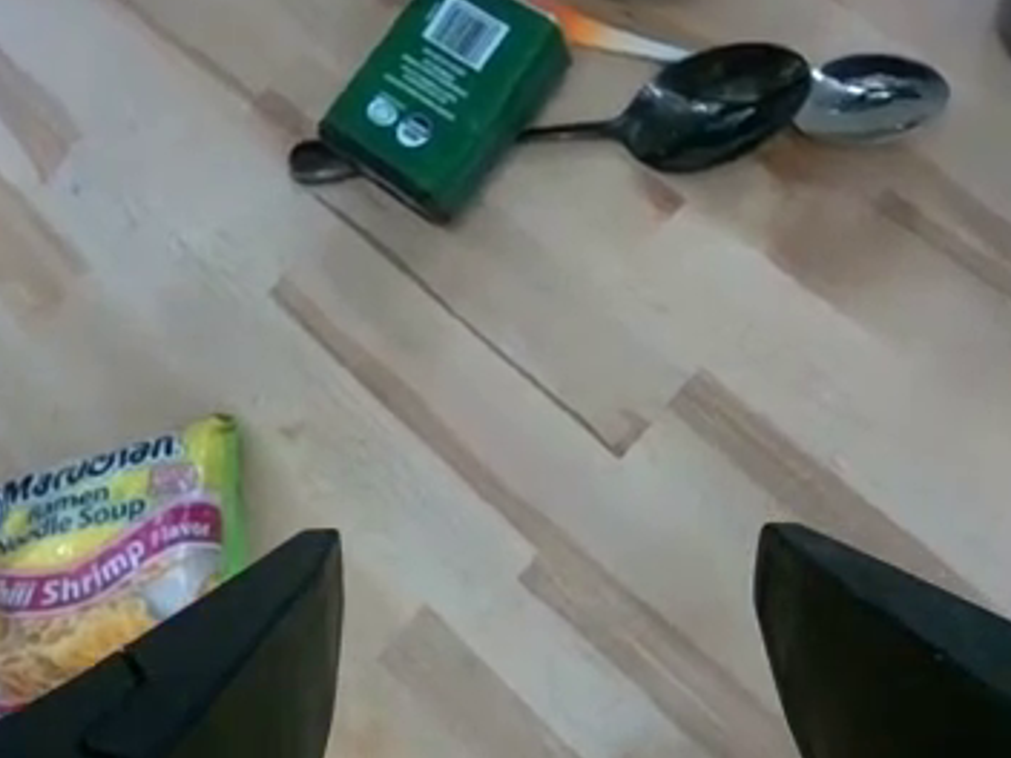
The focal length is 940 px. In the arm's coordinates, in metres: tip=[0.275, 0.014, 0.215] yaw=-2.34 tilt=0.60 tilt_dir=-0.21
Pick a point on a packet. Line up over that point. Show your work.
Packet: pixel (84, 567)
Going straight down, the gripper lands at: (739, 562)
Offset right in the image ≈ -0.225 m
Offset up in the image ≈ -0.003 m
Image right, in the arm's axes = (cos(yaw), sin(yaw)) = (cos(-2.34), sin(-2.34)) = (-0.696, -0.718)
Image up, in the arm's axes = (-sin(yaw), cos(yaw)) = (0.718, -0.696)
Move = offset right × image right + offset up × image up = -0.225 × (-0.696, -0.718) + (-0.003) × (0.718, -0.696) = (0.154, 0.164) m
Target = tip + move = (0.275, 0.014) + (0.154, 0.164) = (0.429, 0.178) m
Distance to move = √(0.154² + 0.164²) = 0.225 m
Lined up to begin with (within 0.02 m)? 0.225 ≥ 0.02, so no
